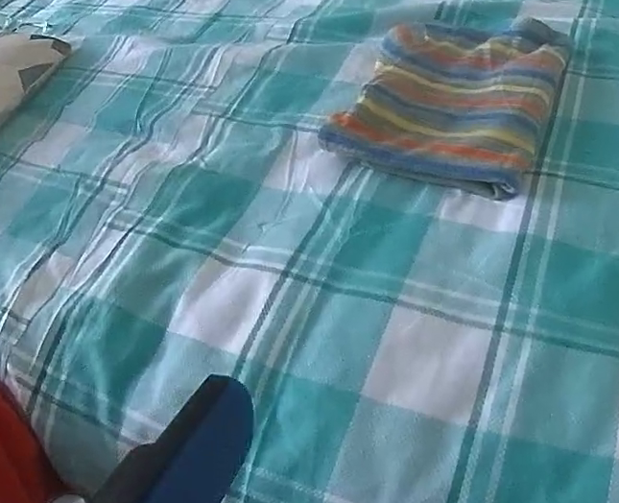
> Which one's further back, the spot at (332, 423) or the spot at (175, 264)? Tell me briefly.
The farther one is the spot at (175, 264).
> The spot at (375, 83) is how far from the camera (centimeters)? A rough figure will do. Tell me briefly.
Roughly 58cm from the viewpoint.
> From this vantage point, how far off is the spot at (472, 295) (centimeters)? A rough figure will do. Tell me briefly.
42cm, roughly.
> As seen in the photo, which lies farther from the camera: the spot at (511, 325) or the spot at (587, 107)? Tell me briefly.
The more distant is the spot at (587, 107).
